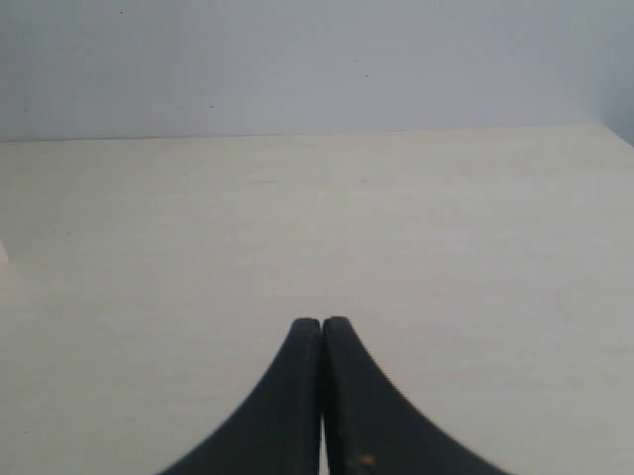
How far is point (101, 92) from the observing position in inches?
25.78

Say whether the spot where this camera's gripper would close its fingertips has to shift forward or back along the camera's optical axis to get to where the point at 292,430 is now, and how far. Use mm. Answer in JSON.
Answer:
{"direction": "back", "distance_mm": 49}

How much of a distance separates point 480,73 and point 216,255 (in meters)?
0.42

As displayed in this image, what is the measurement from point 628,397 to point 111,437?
328 millimetres

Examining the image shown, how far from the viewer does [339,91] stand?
2.141 ft

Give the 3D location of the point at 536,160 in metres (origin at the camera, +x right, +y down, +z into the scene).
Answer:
(0.273, -0.071, 0.608)

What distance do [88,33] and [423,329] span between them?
0.54m

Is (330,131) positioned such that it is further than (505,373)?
Yes

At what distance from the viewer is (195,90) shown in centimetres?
65.3

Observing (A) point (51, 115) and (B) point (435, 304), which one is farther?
(A) point (51, 115)

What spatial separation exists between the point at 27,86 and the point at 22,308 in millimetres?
381

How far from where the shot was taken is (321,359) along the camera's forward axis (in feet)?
0.32

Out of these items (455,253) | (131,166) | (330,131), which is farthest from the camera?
(330,131)

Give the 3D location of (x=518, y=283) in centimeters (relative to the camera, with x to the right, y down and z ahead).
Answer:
(17.1, 5.5, 41.5)

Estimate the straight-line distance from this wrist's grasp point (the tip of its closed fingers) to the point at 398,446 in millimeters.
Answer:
55

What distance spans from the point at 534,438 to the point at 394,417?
10.65 inches

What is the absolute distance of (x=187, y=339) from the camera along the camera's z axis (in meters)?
0.36

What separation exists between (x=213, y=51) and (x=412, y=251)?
369 millimetres

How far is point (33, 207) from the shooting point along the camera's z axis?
53.2 cm

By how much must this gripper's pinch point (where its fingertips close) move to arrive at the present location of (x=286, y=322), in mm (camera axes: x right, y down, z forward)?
(-24, 47, 259)

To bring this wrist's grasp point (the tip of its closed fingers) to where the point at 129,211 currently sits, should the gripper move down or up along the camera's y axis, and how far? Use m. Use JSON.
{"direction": "up", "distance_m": 0.041}

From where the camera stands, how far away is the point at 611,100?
0.66 metres

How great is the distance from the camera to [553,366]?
0.34 meters

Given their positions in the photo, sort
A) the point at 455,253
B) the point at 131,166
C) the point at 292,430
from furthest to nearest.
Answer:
the point at 131,166, the point at 455,253, the point at 292,430

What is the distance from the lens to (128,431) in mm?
303

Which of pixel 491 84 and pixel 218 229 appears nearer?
pixel 218 229

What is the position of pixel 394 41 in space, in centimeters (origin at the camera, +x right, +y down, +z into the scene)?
(9.9, -22.2, 61.5)
